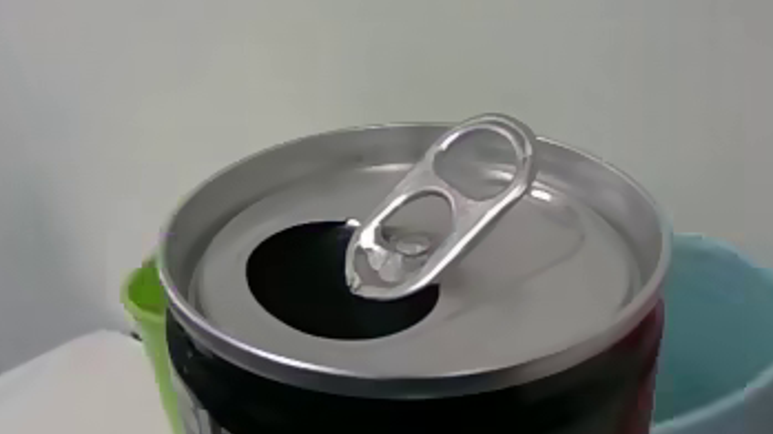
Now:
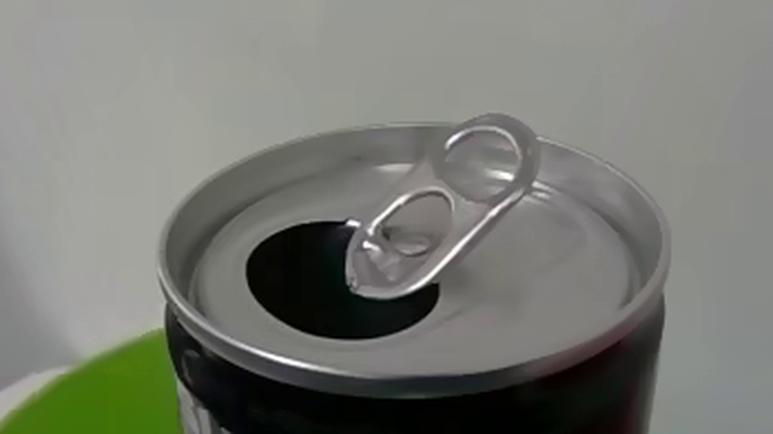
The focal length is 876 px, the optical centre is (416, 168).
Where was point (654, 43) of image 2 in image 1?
out of view
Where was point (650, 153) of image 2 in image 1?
[639, 23]
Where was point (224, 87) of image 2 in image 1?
[310, 23]
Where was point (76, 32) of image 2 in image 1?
out of view
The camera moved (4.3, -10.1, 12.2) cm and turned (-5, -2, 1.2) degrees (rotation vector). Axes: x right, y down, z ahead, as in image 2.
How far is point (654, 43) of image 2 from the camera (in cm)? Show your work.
Match in image 1: out of view, so can't triangulate
Estimated depth ≈ 25.5 cm
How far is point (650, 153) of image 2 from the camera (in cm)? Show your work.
Match in image 1: (639, 23)
Lens distortion: small
Without the rotation = (639, 23) rotated by (5, 2, -1.2) degrees = (672, -64)
Disparity in y = -64 − 153 = -217 px
Pixels from centre = -64 − 168 = -232 px
Depth = (focal length × move down − pixels from centre × move ahead) / disparity = (876 × (-10.1) − (-232) × 12.2) / (-217) = (-8847.6 − (-2830.4)) / (-217) = -6017.2 / (-217) = 27.7 cm
